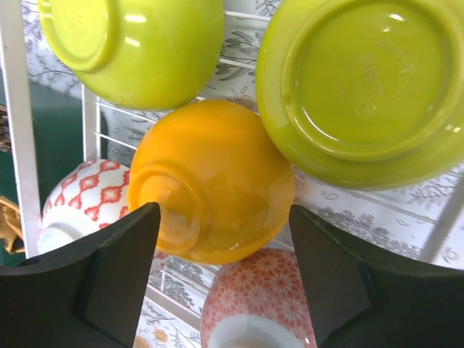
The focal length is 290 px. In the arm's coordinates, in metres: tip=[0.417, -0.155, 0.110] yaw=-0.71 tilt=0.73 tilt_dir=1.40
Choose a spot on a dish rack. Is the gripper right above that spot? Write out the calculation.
Dish rack: pixel (13, 54)
Going straight down, the gripper lands at: (223, 210)
Offset right in the image: about -0.143 m
Offset up in the image: about 0.083 m
Image right, in the arm's axes = (cos(yaw), sin(yaw)) = (cos(-0.71), sin(-0.71)) = (0.758, -0.652)
Image up, in the arm's axes = (-sin(yaw), cos(yaw)) = (0.652, 0.758)
Move = offset right * image right + offset up * image up = -0.143 * (0.758, -0.652) + 0.083 * (0.652, 0.758) = (-0.054, 0.156) m
Target = tip + move = (0.417, -0.155) + (-0.054, 0.156) = (0.363, 0.001) m
Length of the move = sqrt((-0.054)^2 + 0.156^2) = 0.165 m
Lined up (within 0.02 m)? 0.165 >= 0.02, so no
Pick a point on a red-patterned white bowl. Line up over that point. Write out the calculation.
Red-patterned white bowl: pixel (255, 308)
Going straight down, the gripper lands at: (223, 210)
Offset right in the image: about 0.017 m
Offset up in the image: about -0.060 m
Image right, in the arm's axes = (cos(yaw), sin(yaw)) = (cos(-0.71), sin(-0.71)) = (0.758, -0.652)
Image up, in the arm's axes = (-sin(yaw), cos(yaw)) = (0.652, 0.758)
Move = offset right * image right + offset up * image up = 0.017 * (0.758, -0.652) + (-0.060) * (0.652, 0.758) = (-0.026, -0.057) m
Target = tip + move = (0.417, -0.155) + (-0.026, -0.057) = (0.391, -0.212) m
Length of the move = sqrt((-0.026)^2 + (-0.057)^2) = 0.063 m
Already lined up (within 0.02 m)? 0.063 >= 0.02, so no
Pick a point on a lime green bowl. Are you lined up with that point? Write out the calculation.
Lime green bowl: pixel (146, 54)
Going straight down, the gripper lands at: (223, 210)
Offset right in the image: about -0.043 m
Offset up in the image: about 0.078 m
Image right, in the arm's axes = (cos(yaw), sin(yaw)) = (cos(-0.71), sin(-0.71)) = (0.758, -0.652)
Image up, in the arm's axes = (-sin(yaw), cos(yaw)) = (0.652, 0.758)
Move = offset right * image right + offset up * image up = -0.043 * (0.758, -0.652) + 0.078 * (0.652, 0.758) = (0.018, 0.087) m
Target = tip + move = (0.417, -0.155) + (0.018, 0.087) = (0.435, -0.068) m
Length of the move = sqrt(0.018^2 + 0.087^2) = 0.089 m
Lined up (within 0.02 m)? 0.089 >= 0.02, so no
